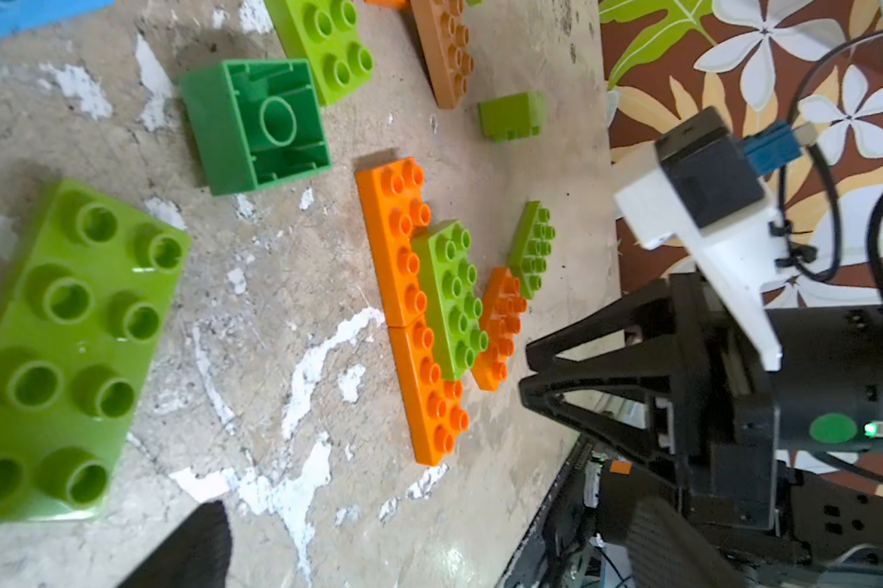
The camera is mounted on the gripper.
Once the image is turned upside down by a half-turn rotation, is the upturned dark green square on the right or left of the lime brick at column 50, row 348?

left

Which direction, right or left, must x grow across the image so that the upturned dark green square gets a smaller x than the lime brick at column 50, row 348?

left

